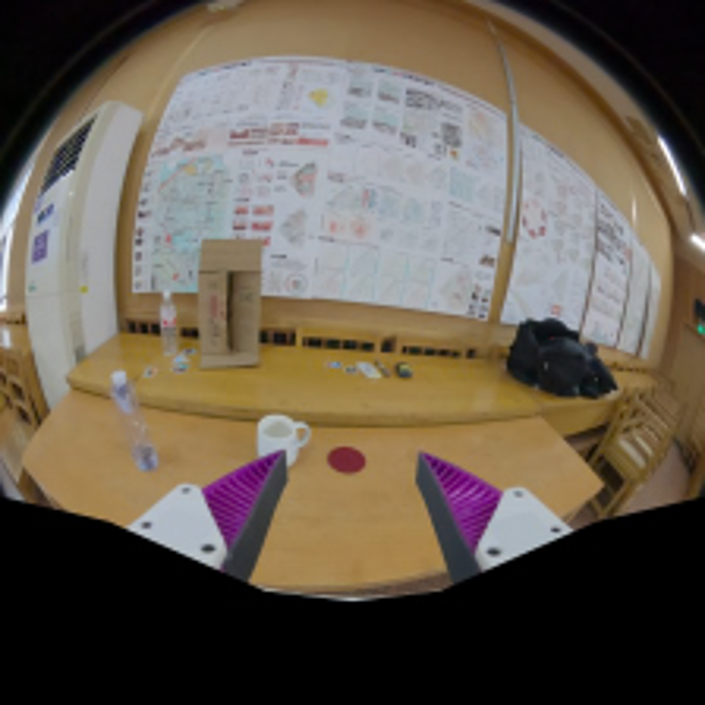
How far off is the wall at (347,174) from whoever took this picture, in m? approx. 0.902 meters
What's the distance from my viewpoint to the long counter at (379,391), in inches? approx. 33.4 inches
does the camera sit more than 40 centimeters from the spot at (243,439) yes
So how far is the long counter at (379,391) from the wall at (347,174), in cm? approx. 81.3 centimeters
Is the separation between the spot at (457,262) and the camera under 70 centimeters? no
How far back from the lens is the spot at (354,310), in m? approx. 1.129 meters
